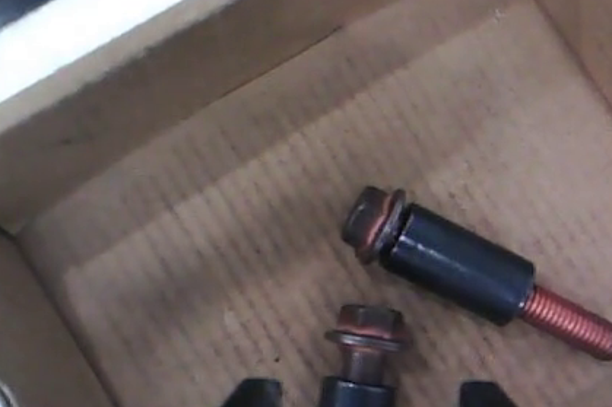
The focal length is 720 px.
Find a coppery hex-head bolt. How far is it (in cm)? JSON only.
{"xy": [415, 242], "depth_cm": 16.8}
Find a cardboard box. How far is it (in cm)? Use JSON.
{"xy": [126, 228], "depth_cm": 17.6}
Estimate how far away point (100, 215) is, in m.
0.175
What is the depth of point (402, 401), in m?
0.179
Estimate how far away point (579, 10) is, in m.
0.185
